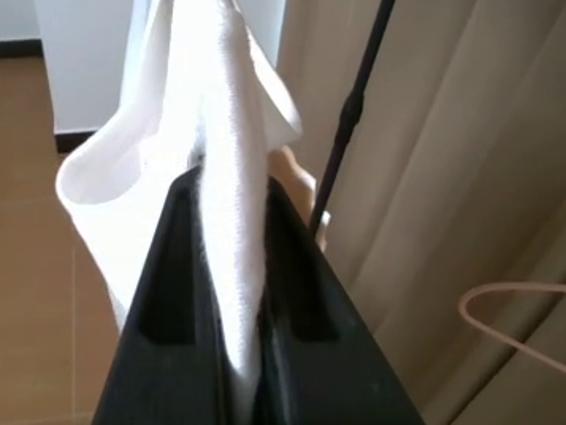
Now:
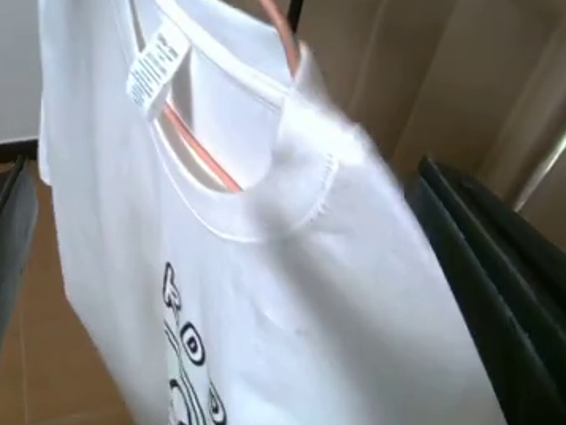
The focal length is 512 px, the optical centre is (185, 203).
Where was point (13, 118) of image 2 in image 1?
[79, 109]
